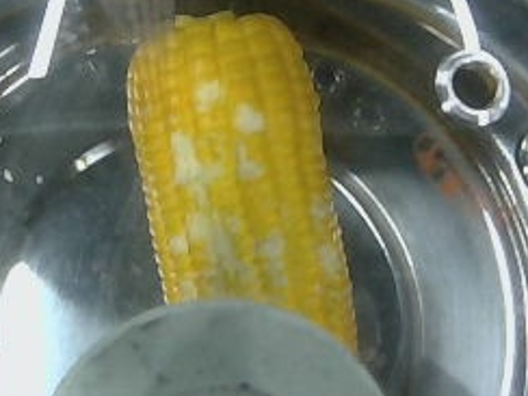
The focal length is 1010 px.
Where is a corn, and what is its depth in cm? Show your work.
Location: (219, 87)
Opposite edges: (148, 204), (327, 173)
Apparent size = sqrt((327 - 148)**2 + (204 - 173)**2) = 182 px
True size ~ 4.8 cm
Distance from the camera = focal length * true size / apparent size = 1010 * 4.8 / 182 = 26.6 cm
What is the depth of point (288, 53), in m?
0.262
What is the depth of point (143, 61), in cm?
26.6
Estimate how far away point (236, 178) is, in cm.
25.7
